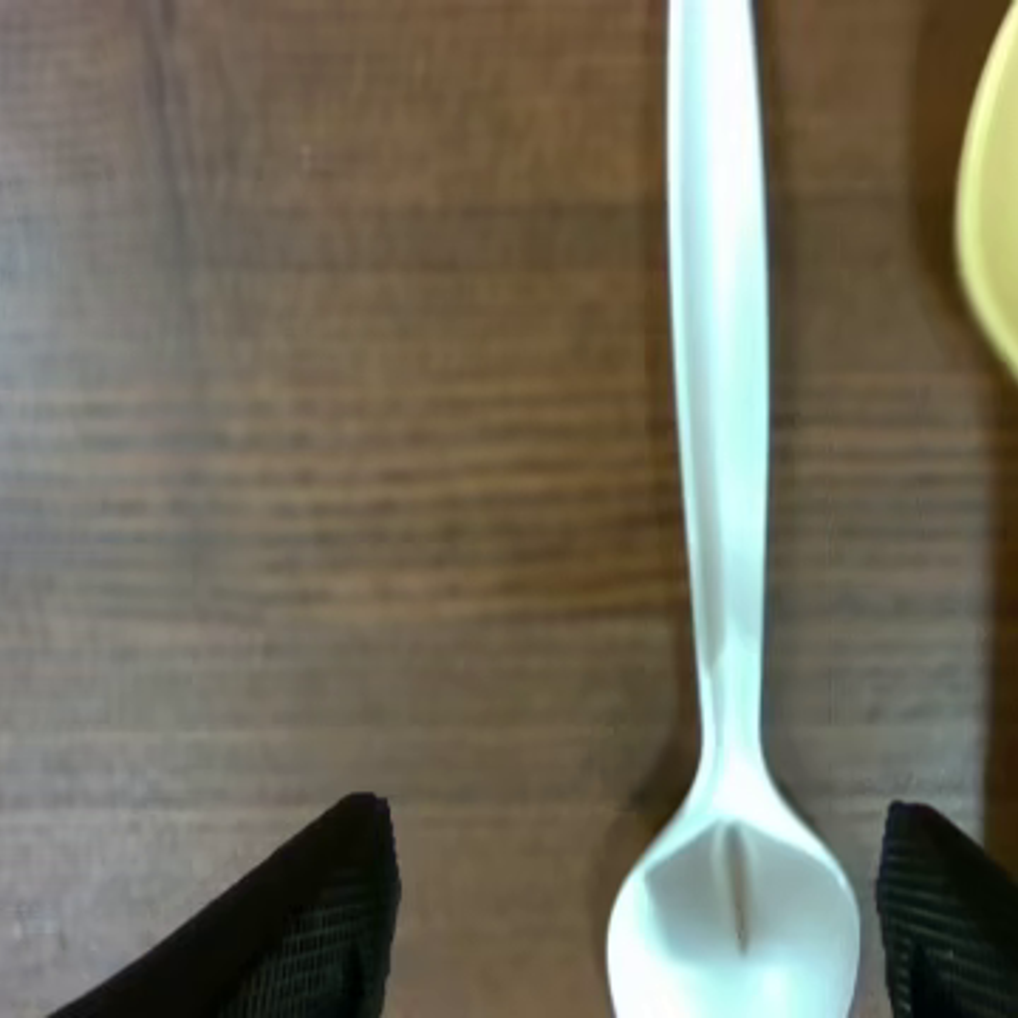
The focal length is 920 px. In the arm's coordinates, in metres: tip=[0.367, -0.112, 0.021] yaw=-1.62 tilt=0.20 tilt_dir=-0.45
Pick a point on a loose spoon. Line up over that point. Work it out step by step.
Loose spoon: at (722, 510)
Spot straight below the gripper: (618, 706)
Offset right in the image ≈ 0.014 m
Offset up in the image ≈ 0.029 m
Image right, in the arm's axes = (cos(yaw), sin(yaw)) = (cos(-1.62), sin(-1.62)) = (-0.049, -0.999)
Image up, in the arm's axes = (-sin(yaw), cos(yaw)) = (0.999, -0.049)
Move = offset right × image right + offset up × image up = 0.014 × (-0.049, -0.999) + 0.029 × (0.999, -0.049) = (0.028, -0.015) m
Goal = tip + move = (0.367, -0.112) + (0.028, -0.015) = (0.395, -0.127) m
Length of the move = √(0.028² + (-0.015)²) = 0.032 m
Lined up before the move (within 0.02 m)? 0.032 ≥ 0.02, so no
